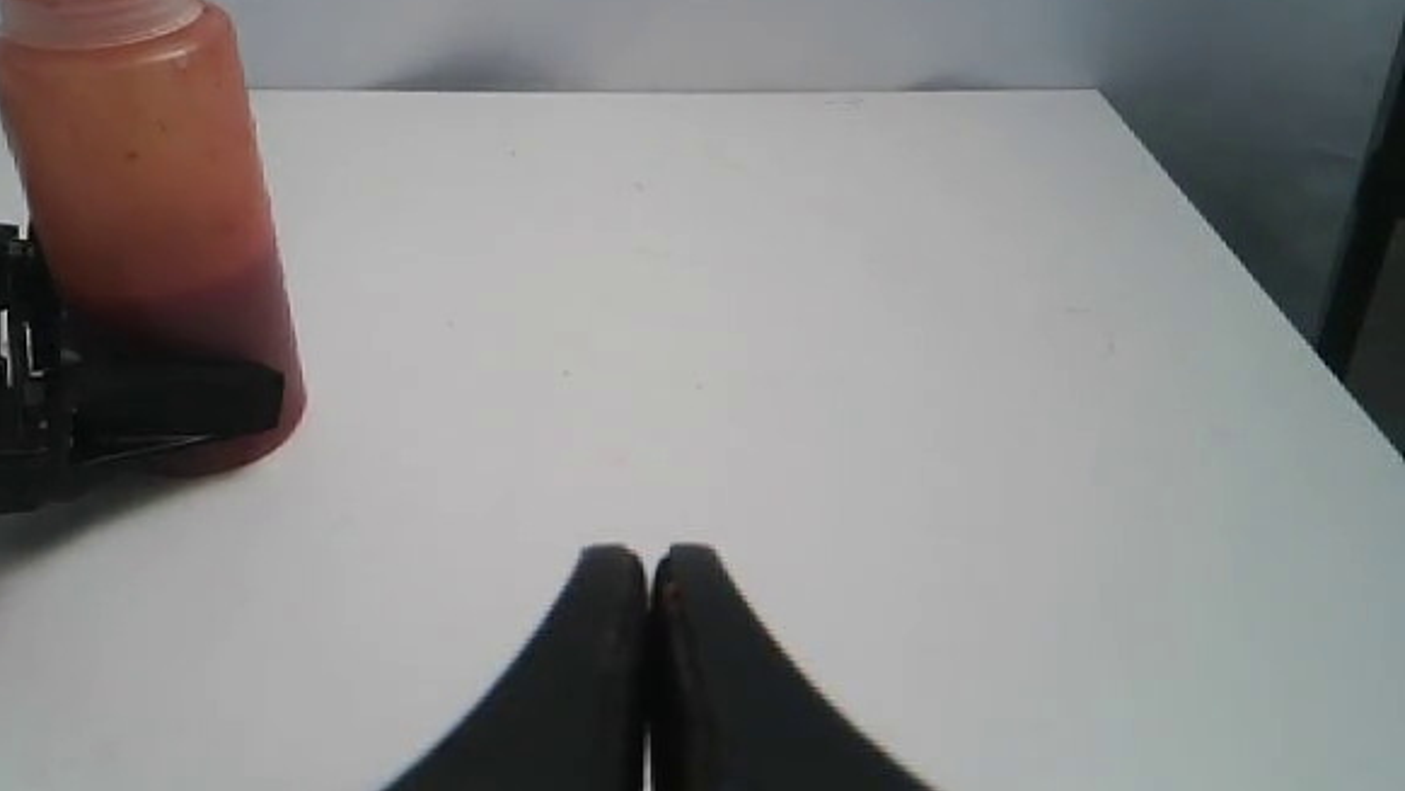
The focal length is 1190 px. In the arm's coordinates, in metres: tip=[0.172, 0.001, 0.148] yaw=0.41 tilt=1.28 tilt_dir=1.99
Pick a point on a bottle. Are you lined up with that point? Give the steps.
Bottle: at (139, 143)
Going straight down, the gripper lands: below the picture
Gap right in the picture ≈ -0.149 m
Gap up in the picture ≈ 0.254 m
Picture right, in the arm's axes = (cos(yaw), sin(yaw)) = (cos(0.41), sin(0.41)) = (0.917, 0.399)
Picture up, in the arm's axes = (-sin(yaw), cos(yaw)) = (-0.399, 0.917)
Move = gap right · picture right + gap up · picture up = -0.149 · (0.917, 0.399) + 0.254 · (-0.399, 0.917) = (-0.238, 0.173) m
Target = tip + move = (0.172, 0.001) + (-0.238, 0.173) = (-0.066, 0.174) m
Length of the move = √((-0.238)² + 0.173²) = 0.294 m
Lined up (within 0.02 m)? 0.294 ≥ 0.02, so no
